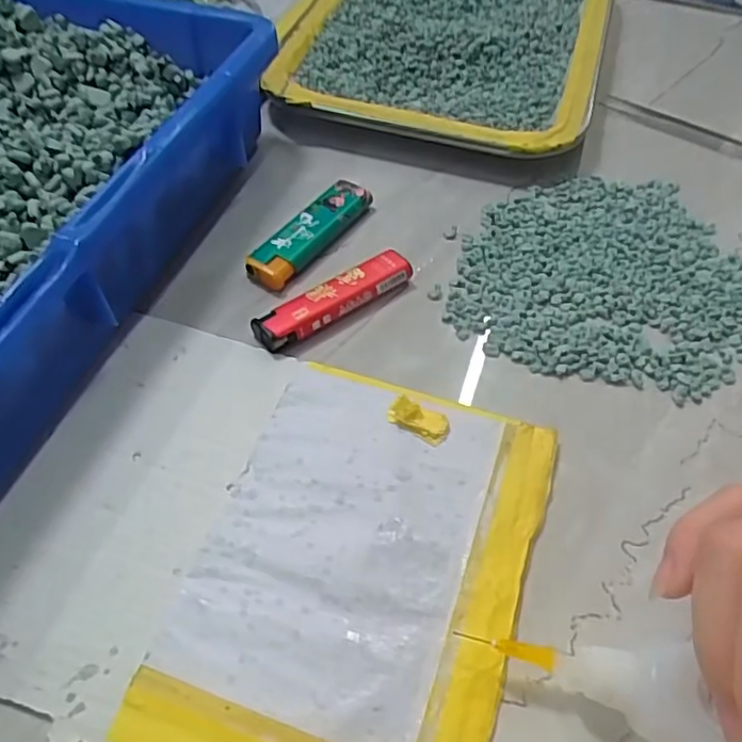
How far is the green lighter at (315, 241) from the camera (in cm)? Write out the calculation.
Endpoints: (255, 282), (360, 186)
Physical size ≈ 7.1 cm
Apparent size = √((360 − 255)² + (282 − 186)²) = 142 px
Focal length ≈ 660 px
Depth = focal length × physical size / apparent size = 660 × 7.1 / 142 = 33.0 cm
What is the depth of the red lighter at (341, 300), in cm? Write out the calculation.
Endpoints: (256, 340), (408, 261)
Physical size ≈ 7.8 cm
Apparent size = √((408 − 256)² + (340 − 261)²) = 171 px
Depth = focal length × physical size / apparent size = 660 × 7.8 / 171 = 30.1 cm
